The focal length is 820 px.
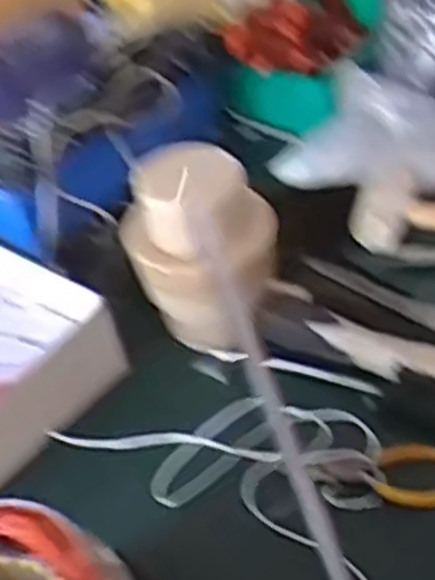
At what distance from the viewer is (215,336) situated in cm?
68.5

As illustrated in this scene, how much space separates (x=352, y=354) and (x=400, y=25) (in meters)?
0.38

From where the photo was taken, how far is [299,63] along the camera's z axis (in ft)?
2.93

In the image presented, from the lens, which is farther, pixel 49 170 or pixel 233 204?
pixel 49 170

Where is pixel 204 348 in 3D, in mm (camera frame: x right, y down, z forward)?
(-10, 51, 705)

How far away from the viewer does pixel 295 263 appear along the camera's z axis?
0.76 metres

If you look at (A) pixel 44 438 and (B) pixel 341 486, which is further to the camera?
(A) pixel 44 438

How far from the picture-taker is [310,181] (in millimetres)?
827

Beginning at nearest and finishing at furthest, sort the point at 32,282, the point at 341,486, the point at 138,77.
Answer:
1. the point at 341,486
2. the point at 32,282
3. the point at 138,77

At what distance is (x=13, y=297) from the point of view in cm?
74.3

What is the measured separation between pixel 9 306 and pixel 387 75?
0.43 metres

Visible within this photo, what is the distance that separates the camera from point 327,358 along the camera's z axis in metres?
0.68

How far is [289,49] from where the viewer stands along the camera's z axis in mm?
897

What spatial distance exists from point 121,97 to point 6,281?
0.682 ft

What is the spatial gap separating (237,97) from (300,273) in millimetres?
298

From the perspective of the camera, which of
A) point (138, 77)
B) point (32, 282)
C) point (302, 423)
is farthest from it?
point (138, 77)

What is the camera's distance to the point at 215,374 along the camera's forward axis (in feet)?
2.26

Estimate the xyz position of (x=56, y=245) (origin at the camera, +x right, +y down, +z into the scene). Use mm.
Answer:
(-150, -40, 819)

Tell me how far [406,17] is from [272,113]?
0.613 ft

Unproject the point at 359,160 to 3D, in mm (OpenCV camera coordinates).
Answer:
(146, -130, 836)

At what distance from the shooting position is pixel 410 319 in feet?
2.31

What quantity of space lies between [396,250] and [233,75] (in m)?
0.32
